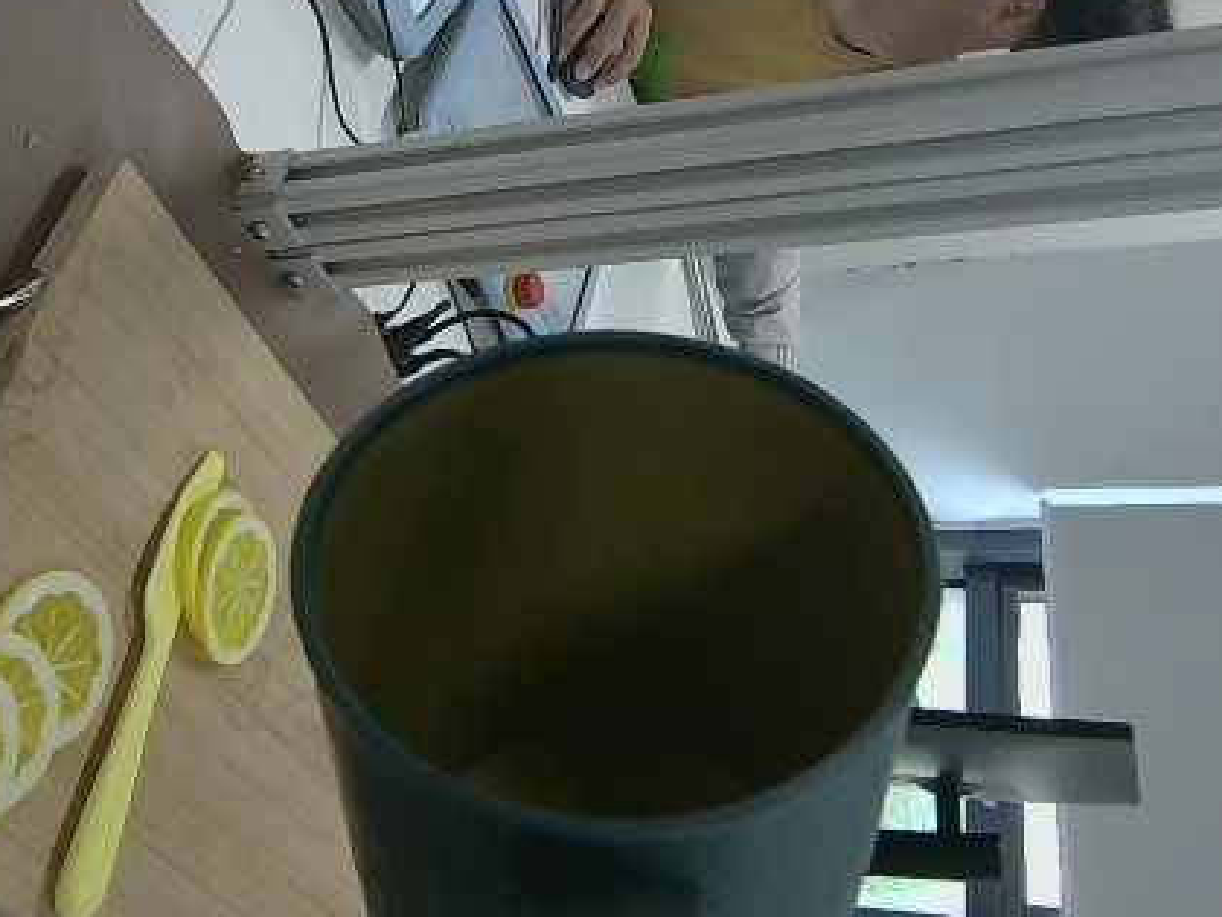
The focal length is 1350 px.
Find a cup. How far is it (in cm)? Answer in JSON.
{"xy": [615, 580], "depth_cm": 20.3}
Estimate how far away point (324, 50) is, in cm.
87.9
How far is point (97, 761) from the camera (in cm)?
46.5
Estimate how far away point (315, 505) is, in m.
0.165
